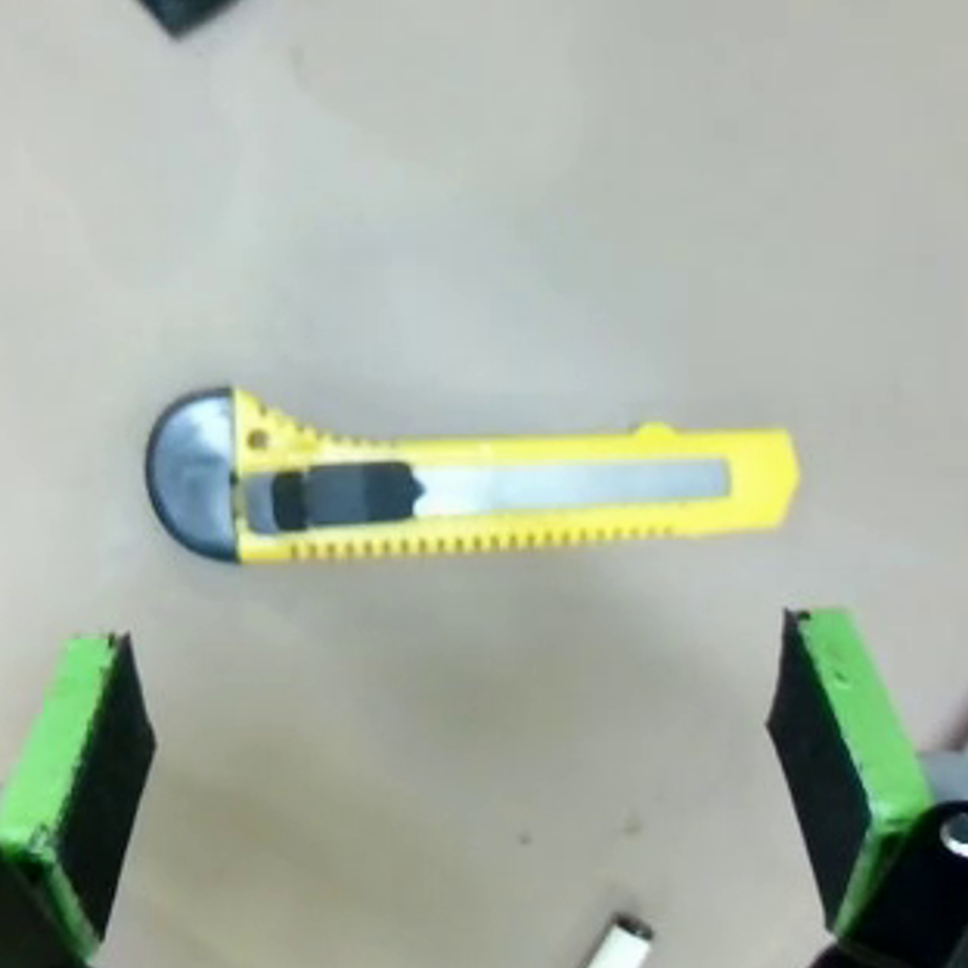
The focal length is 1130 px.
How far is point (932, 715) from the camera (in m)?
0.261
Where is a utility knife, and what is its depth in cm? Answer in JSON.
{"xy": [470, 485], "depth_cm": 24.9}
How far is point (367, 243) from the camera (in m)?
0.257
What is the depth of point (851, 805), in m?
0.101
